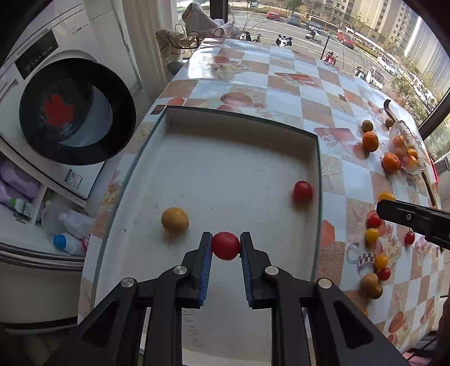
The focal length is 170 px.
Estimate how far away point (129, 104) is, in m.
0.419
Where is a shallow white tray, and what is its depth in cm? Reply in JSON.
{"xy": [232, 169], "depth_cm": 20.9}
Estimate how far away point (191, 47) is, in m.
0.565
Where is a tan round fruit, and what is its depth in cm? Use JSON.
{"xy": [174, 219], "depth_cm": 16.2}
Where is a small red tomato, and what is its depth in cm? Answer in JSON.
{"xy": [302, 188], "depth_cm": 18.7}
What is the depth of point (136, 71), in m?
0.951
